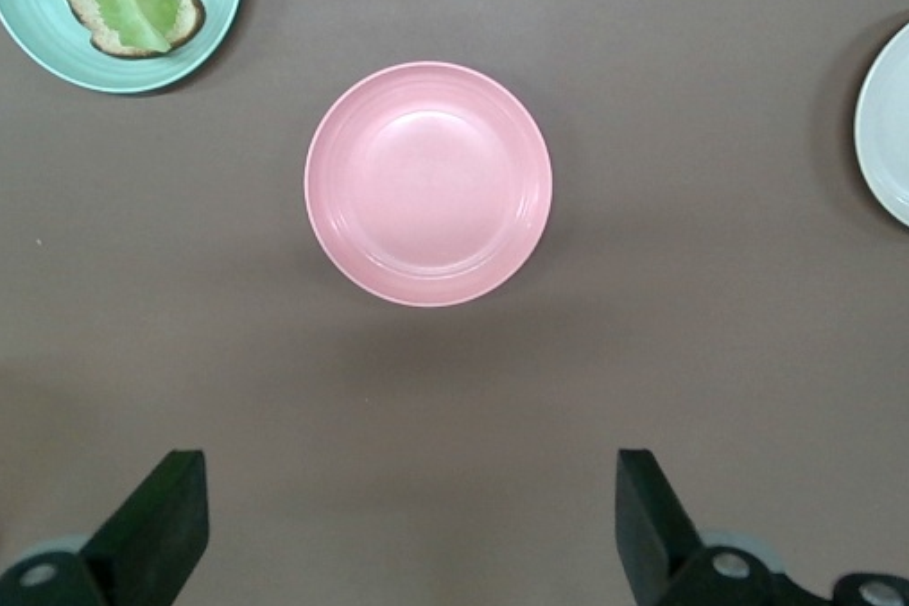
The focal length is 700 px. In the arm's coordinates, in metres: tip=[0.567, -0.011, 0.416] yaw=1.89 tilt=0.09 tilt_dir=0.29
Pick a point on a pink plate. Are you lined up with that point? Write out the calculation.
Pink plate: pixel (429, 167)
Going straight down, the gripper lands at: (446, 187)
Error right in the picture ≈ -0.013 m
Error up in the picture ≈ 0.017 m
Picture right, in the arm's axes = (cos(yaw), sin(yaw)) = (cos(1.89), sin(1.89)) = (-0.314, 0.949)
Picture up, in the arm's axes = (-sin(yaw), cos(yaw)) = (-0.949, -0.314)
Move = error right × picture right + error up × picture up = -0.013 × (-0.314, 0.949) + 0.017 × (-0.949, -0.314) = (-0.012, -0.018) m
Goal = tip + move = (0.567, -0.011) + (-0.012, -0.018) = (0.555, -0.029) m
Length of the move = √((-0.012)² + (-0.018)²) = 0.022 m
Lined up (within 0.02 m)? 0.022 ≥ 0.02, so no
